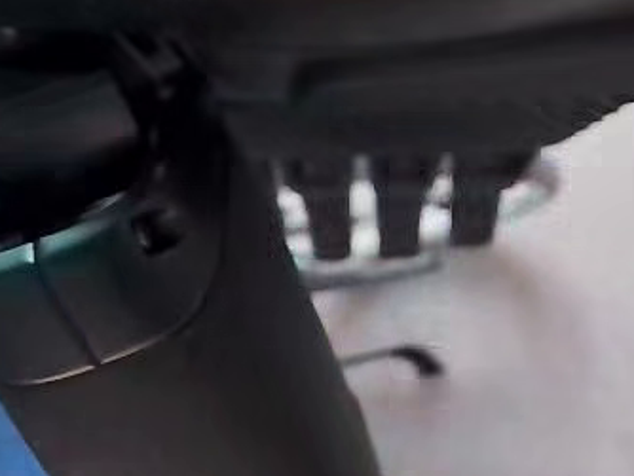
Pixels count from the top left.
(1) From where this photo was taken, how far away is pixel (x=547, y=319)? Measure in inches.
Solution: 24.7 in
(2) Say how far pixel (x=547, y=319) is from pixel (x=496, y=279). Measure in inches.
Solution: 2.8 in
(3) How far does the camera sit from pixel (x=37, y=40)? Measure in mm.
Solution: 54 mm
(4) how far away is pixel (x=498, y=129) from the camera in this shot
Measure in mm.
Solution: 67 mm
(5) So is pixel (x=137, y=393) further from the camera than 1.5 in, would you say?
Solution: Yes
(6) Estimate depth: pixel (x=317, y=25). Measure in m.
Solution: 0.050 m
